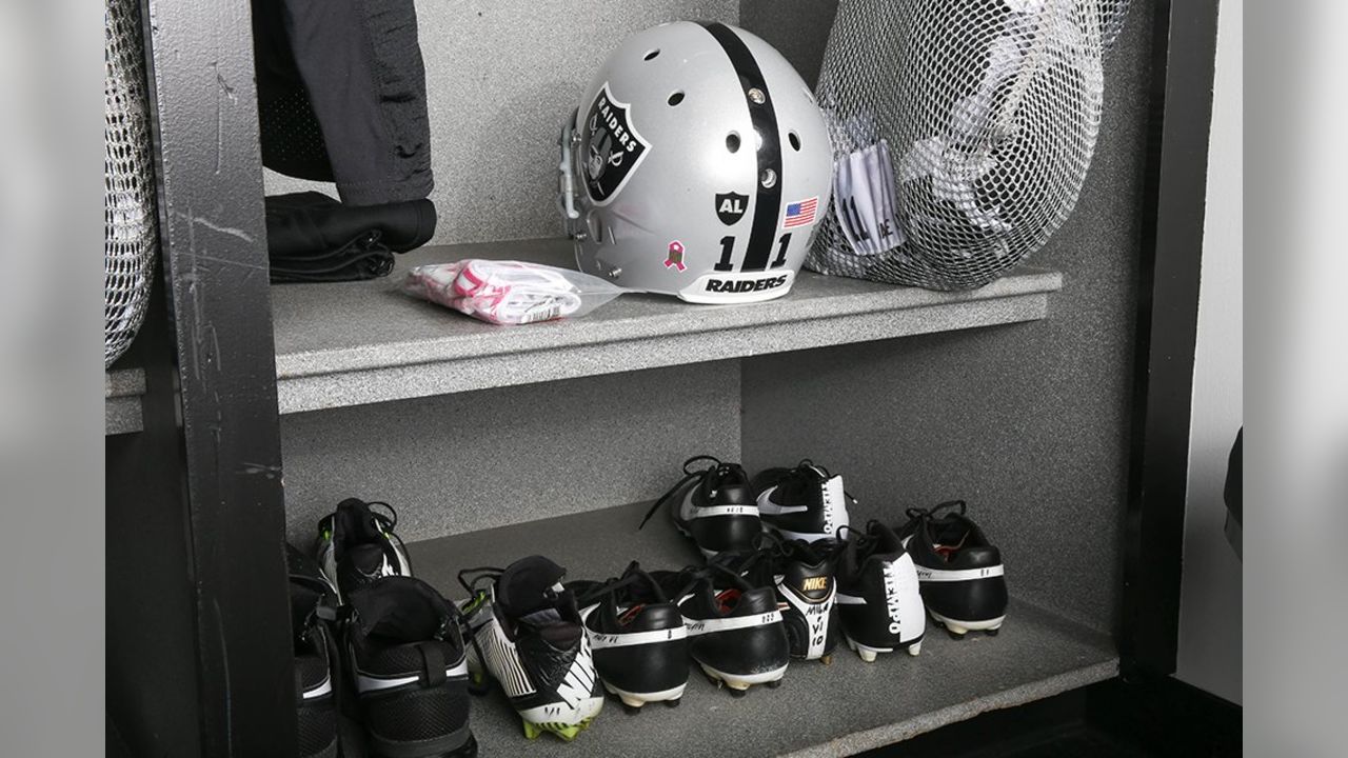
<question>How far from the camera would you say the black and white sneaker at (533,645) is?
1) 1.6 m
2) 2.5 m</question>
<answer>1</answer>
<question>Is the separation between the black football cleat at (409,671) and the camera under 2.5 m?
1) Yes
2) No</question>
<answer>1</answer>
<question>Estimate the distance that separates the black and white sneaker at (533,645) and the clear plastic bag at (509,291).
1) 0.3 m
2) 0.6 m
3) 1.3 m</question>
<answer>1</answer>
<question>Tell me the distance from the viewpoint to the silver football helmet at (694,167).
1) 0.3 m
2) 0.9 m
3) 1.6 m
4) 0.5 m</question>
<answer>3</answer>
<question>From the camera, how far is the spot at (544,472)?
1) 7.6 m
2) 4.1 m
3) 2.2 m
4) 14.0 m</question>
<answer>3</answer>
<question>Along the viewing direction, how far away is the clear plastic bag at (509,291)?
1) 0.8 m
2) 1.6 m</question>
<answer>2</answer>
